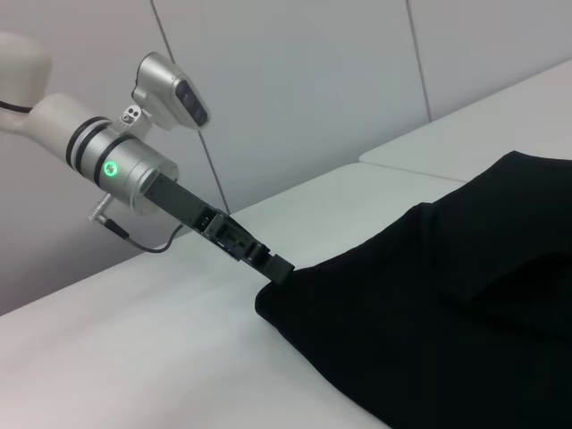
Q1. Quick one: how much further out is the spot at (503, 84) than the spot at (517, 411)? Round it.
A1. 71 centimeters

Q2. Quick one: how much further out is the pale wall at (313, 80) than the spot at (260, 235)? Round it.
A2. 17 centimeters

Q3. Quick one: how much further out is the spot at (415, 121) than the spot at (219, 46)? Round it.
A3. 16 centimeters

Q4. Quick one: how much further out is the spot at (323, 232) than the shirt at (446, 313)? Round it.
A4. 22 centimeters

